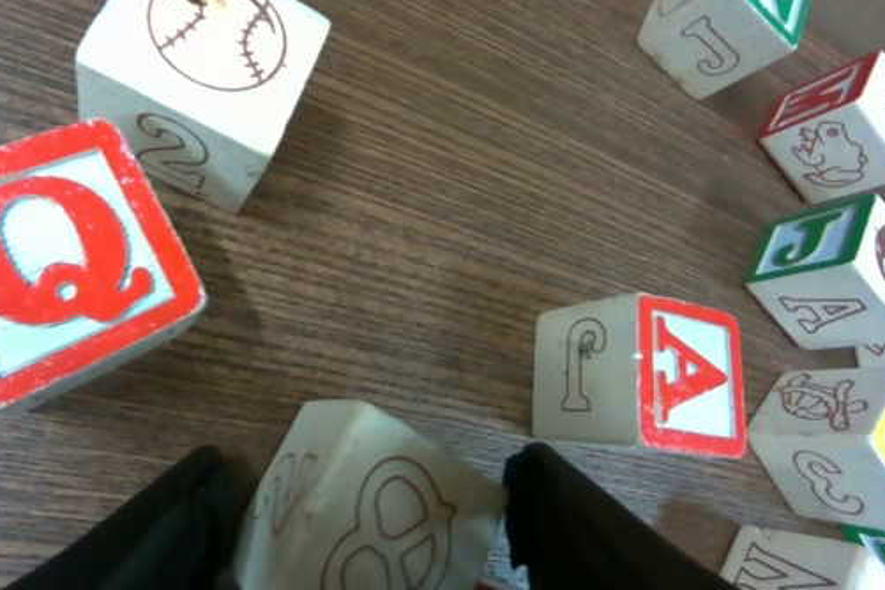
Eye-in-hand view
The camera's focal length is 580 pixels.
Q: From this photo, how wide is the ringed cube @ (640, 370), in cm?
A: 2.9 cm
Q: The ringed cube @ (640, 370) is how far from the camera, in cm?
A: 10.8 cm
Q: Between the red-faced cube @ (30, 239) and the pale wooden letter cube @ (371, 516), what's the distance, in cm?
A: 5.9 cm
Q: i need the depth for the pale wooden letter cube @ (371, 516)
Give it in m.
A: 0.083 m
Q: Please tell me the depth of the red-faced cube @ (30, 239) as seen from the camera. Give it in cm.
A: 7.2 cm
